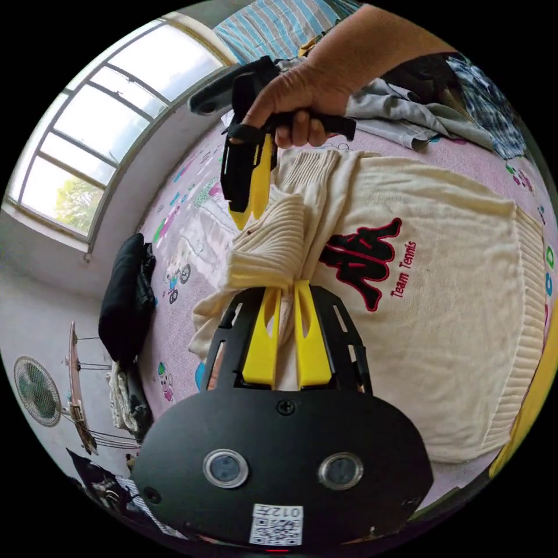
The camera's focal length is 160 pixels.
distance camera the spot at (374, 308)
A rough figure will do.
7 in.

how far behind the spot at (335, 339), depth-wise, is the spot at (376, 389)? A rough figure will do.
3 in.

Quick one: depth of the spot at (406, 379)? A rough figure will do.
5 in.

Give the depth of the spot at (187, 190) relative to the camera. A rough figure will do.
24 in.

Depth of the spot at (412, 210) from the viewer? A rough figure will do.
7 in.

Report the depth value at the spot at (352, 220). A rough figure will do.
9 in.

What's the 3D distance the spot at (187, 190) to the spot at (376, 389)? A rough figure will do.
36 in.

